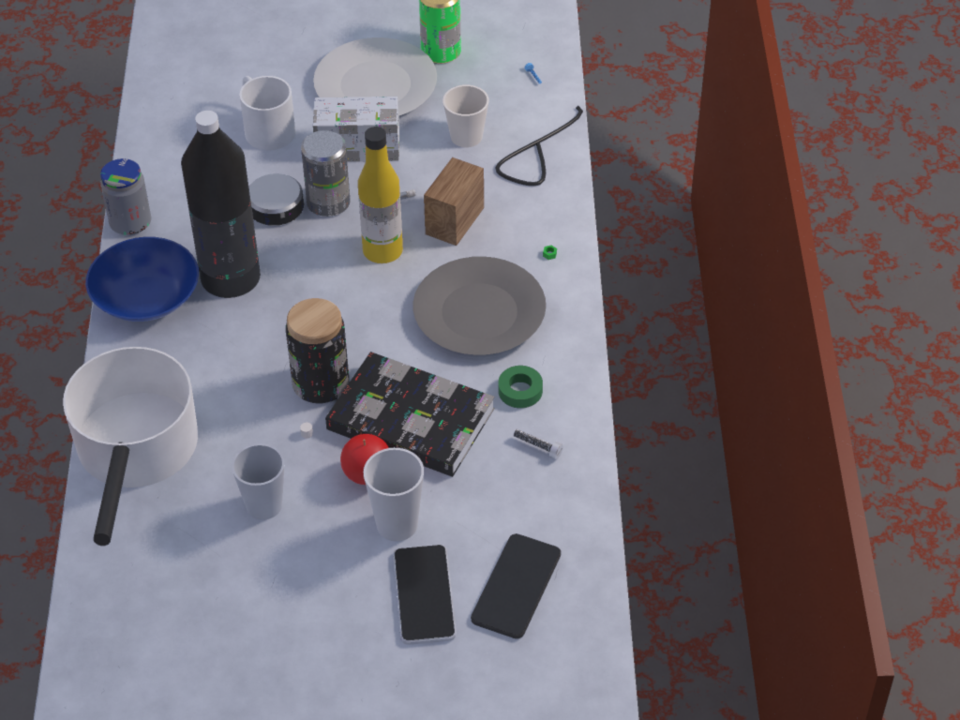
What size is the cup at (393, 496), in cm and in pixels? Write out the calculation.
True size ≈ 12.4 cm
Edge pixels: (393, 448), (393, 540)
Size in the image = 540 - 448 = 92 px
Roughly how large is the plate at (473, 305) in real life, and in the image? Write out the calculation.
True size ≈ 19.0 cm
Edge pixels: (413, 310), (545, 300)
Size in the image = sqrt((545 - 413)^2 + (310 - 300)^2) = 132 px
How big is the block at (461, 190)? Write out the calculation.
True size ≈ 12.7 cm
Edge pixels: (429, 235), (479, 166)
Size in the image = sqrt((479 - 429)^2 + (235 - 166)^2) = 85 px
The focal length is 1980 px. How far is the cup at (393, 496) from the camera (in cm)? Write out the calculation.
Depth = focal length * true size / size in the image = 1980 * 12.4 / 92 = 266.9 cm
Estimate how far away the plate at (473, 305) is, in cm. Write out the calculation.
Depth = focal length * true size / size in the image = 1980 * 19.0 / 132 = 285.0 cm
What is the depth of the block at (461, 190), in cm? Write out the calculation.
Depth = focal length * true size / size in the image = 1980 * 12.7 / 85 = 295.8 cm
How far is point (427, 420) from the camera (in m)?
2.686
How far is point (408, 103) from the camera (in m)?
3.124
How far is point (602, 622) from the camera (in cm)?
250.3
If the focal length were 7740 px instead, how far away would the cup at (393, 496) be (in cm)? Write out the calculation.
Depth = focal length * true size / size in the image = 7740 * 12.4 / 92 = 1043.2 cm
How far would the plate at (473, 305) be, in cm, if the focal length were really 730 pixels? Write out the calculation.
Depth = focal length * true size / size in the image = 730 * 19.0 / 132 = 105.1 cm
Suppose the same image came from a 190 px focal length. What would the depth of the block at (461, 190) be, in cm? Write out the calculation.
Depth = focal length * true size / size in the image = 190 * 12.7 / 85 = 28.4 cm
